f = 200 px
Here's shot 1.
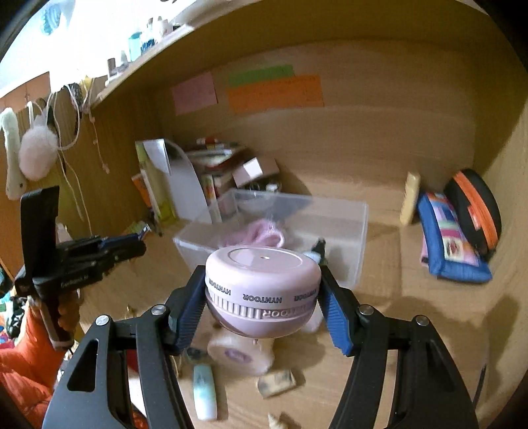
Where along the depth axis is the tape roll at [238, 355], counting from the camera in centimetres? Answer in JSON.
{"value_cm": 16.8}
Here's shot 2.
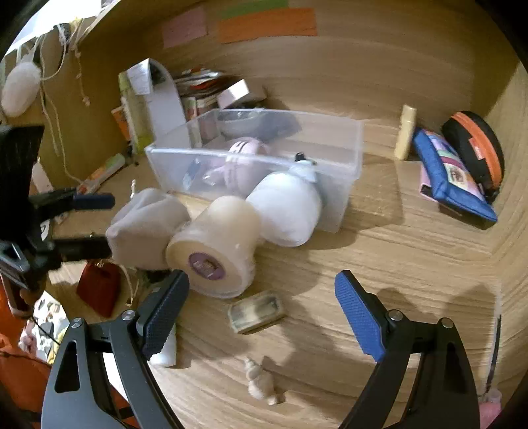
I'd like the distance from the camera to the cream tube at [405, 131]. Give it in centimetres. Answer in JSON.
{"value_cm": 25.5}
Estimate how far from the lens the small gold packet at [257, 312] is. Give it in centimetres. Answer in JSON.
{"value_cm": 14.0}
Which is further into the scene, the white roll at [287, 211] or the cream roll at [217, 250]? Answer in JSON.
{"value": "white roll"}
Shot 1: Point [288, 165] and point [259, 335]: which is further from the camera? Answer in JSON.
{"value": "point [288, 165]"}
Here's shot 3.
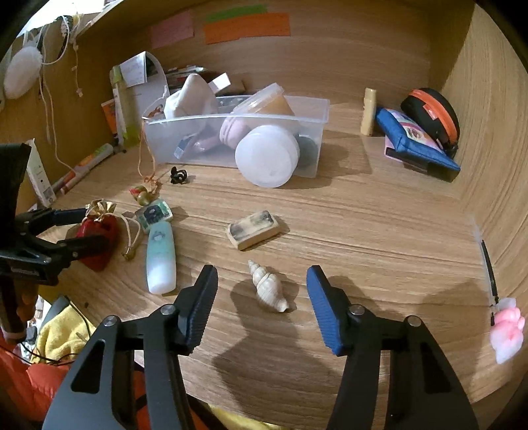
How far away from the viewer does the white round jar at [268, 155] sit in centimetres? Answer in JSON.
{"value_cm": 19.9}
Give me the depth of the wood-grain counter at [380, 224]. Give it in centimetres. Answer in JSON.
{"value_cm": 17.2}
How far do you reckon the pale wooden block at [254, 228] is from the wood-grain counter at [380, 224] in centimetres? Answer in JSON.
{"value_cm": 12.0}
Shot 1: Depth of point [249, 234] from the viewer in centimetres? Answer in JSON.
{"value_cm": 35.1}
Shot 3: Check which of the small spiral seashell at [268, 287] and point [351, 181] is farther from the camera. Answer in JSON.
{"value": "point [351, 181]"}
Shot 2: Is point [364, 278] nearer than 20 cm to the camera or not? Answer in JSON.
{"value": true}
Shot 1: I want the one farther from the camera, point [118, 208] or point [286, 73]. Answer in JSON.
{"value": "point [118, 208]"}
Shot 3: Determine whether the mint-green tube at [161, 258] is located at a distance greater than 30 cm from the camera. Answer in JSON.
{"value": false}
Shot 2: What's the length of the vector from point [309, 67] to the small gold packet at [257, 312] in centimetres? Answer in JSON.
{"value_cm": 40.1}
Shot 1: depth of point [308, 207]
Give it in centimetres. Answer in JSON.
{"value_cm": 33.5}
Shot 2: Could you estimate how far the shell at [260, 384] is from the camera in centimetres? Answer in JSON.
{"value_cm": 9.8}
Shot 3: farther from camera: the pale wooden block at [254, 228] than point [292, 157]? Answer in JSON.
{"value": false}
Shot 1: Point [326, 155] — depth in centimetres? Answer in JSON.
{"value_cm": 38.0}
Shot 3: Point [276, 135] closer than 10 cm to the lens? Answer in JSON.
{"value": false}
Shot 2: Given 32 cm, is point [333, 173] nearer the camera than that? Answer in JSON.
{"value": true}
